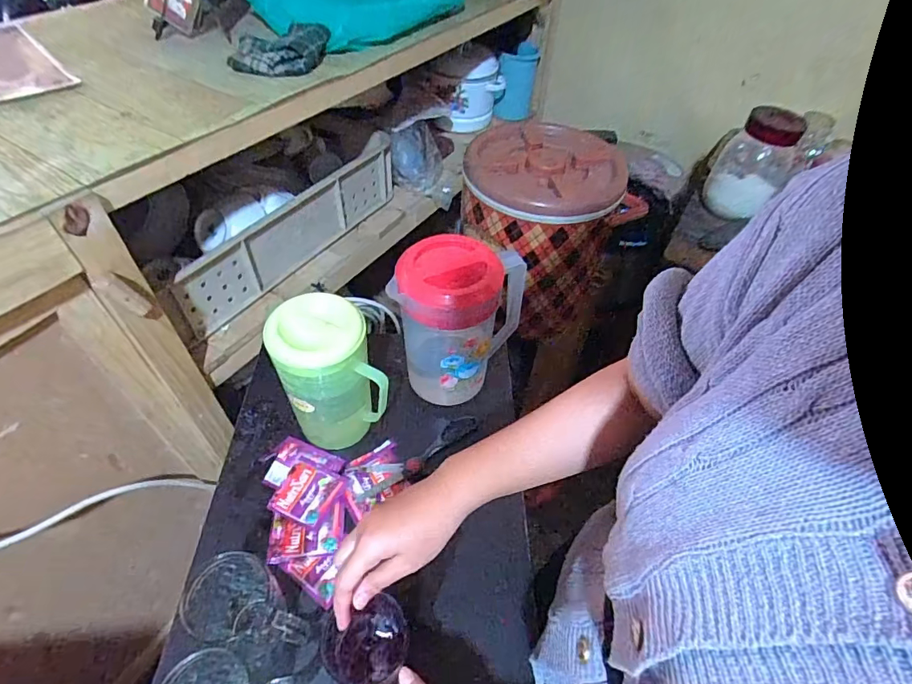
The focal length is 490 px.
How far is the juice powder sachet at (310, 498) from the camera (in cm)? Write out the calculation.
Edges: (267, 508), (342, 478)
Actual span ~ 10.1 cm
Apparent span = sqrt((342 - 267)**2 + (508 - 478)**2) = 81 px
Distance = focal length * actual span / apparent span = 490 * 10.1 / 81 = 61.1 cm
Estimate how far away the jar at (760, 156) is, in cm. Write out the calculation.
Edges: (795, 113), (713, 214)
Actual span ~ 26.5 cm
Apparent span = sqrt((795 - 713)**2 + (214 - 113)**2) = 130 px
Distance = focal length * actual span / apparent span = 490 * 26.5 / 130 = 99.9 cm
